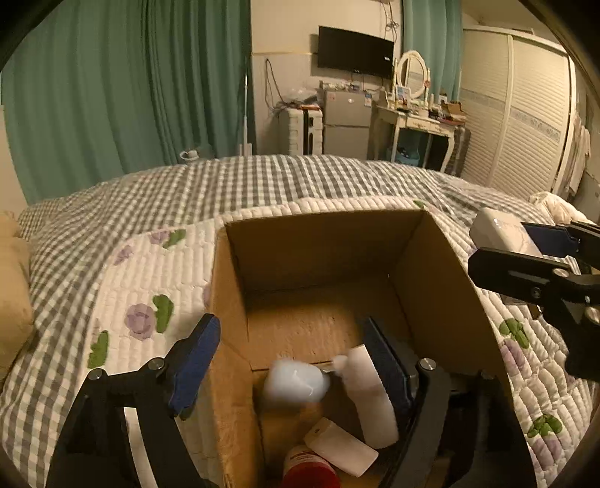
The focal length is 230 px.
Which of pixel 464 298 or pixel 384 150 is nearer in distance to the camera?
pixel 464 298

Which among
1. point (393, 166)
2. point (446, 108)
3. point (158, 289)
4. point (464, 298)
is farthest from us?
point (446, 108)

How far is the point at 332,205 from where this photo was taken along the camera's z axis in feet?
1.169

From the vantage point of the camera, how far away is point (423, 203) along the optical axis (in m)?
0.368

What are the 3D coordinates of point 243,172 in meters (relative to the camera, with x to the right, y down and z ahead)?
(-0.091, -0.165, 0.423)

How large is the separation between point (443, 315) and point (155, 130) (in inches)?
90.45

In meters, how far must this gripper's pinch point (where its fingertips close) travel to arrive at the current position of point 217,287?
0.051

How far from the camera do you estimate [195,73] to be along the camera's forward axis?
140.2 centimetres

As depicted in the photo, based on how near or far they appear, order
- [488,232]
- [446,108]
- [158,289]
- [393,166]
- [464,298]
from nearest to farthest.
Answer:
[488,232] → [464,298] → [158,289] → [393,166] → [446,108]

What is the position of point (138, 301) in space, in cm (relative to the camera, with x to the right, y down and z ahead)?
(-18.3, 5.4, 23.2)

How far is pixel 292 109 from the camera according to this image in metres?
1.470

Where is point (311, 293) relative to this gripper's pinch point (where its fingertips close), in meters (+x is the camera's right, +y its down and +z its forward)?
(0.023, 0.006, 0.122)

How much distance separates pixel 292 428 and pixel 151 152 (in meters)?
2.092

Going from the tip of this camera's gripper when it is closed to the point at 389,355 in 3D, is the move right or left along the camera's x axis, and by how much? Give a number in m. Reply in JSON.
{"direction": "right", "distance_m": 0.039}

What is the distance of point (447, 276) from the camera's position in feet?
0.529

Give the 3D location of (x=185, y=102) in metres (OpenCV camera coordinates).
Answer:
(-0.947, -1.392, 1.580)

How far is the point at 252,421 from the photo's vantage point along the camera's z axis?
15.0cm

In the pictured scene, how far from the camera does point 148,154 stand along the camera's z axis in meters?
1.506

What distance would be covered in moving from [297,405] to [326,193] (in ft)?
1.049

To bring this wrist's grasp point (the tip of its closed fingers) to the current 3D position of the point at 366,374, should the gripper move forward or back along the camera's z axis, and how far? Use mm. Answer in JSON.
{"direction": "forward", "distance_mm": 27}

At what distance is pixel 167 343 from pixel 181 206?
0.246m

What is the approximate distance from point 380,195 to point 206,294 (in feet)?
1.101

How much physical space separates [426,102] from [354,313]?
2.476 metres

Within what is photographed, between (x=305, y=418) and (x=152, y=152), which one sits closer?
(x=305, y=418)

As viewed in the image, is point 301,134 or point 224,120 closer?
point 301,134

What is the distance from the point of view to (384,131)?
5.786 feet

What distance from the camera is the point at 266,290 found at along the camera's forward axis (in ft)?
0.823
